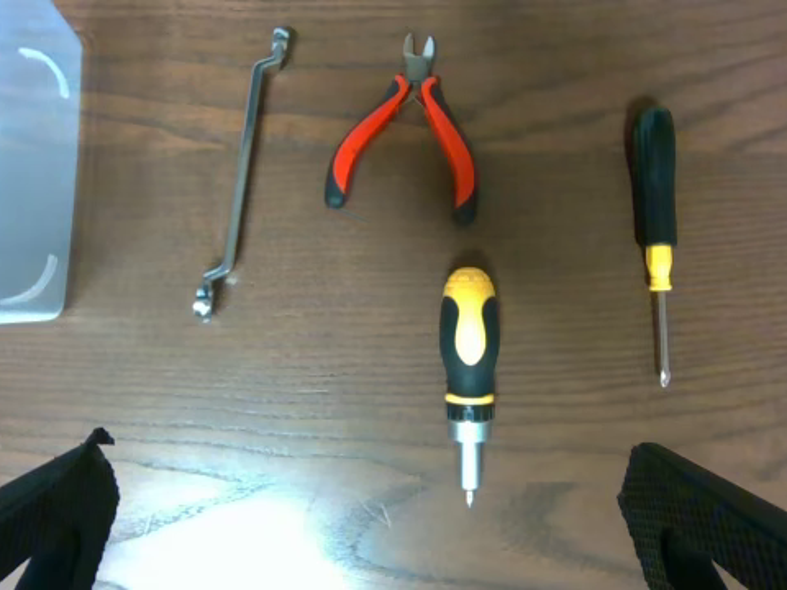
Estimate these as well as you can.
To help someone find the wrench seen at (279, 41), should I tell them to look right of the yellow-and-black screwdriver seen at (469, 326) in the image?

no

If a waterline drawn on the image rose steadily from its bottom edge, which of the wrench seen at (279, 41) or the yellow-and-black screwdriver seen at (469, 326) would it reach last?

the wrench

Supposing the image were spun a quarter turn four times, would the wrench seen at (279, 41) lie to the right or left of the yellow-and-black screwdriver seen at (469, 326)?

left

